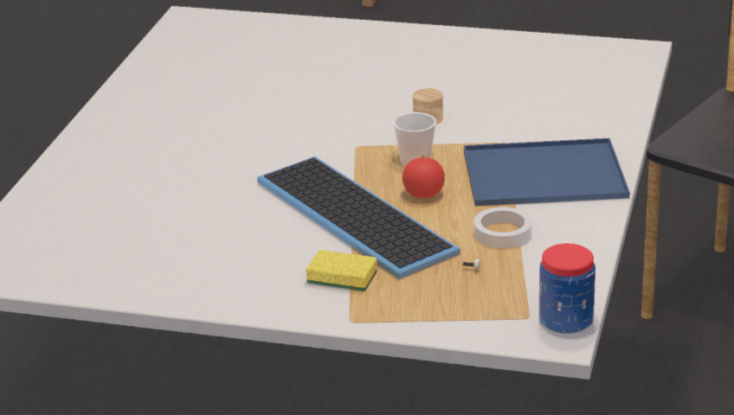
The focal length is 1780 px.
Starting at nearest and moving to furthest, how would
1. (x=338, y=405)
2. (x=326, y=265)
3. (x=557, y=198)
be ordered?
1. (x=326, y=265)
2. (x=557, y=198)
3. (x=338, y=405)

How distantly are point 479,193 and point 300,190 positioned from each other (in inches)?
12.62

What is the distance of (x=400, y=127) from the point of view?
3.30 m

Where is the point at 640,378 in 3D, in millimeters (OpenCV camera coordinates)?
(633, 395, 4105)

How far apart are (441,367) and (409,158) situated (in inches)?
39.73

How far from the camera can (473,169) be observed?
3.27m

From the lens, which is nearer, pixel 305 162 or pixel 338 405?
pixel 305 162

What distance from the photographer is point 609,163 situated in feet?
10.74

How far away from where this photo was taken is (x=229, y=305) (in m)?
2.90

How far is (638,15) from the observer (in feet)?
19.41

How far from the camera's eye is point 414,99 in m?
3.43

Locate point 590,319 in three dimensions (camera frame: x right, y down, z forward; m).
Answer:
(0.353, 0.177, 2.801)

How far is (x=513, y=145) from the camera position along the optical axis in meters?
3.34

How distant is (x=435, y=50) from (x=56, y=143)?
0.84 metres

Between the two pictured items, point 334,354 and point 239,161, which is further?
point 334,354

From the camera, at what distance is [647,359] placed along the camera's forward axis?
417.1 centimetres

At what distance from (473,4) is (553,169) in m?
2.85
